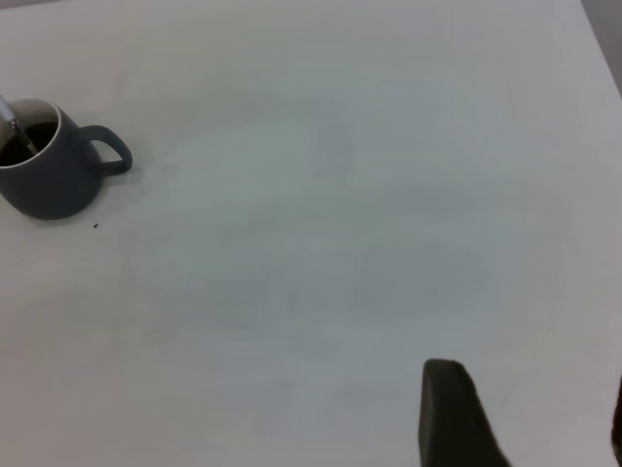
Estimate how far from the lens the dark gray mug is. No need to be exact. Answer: 53 cm
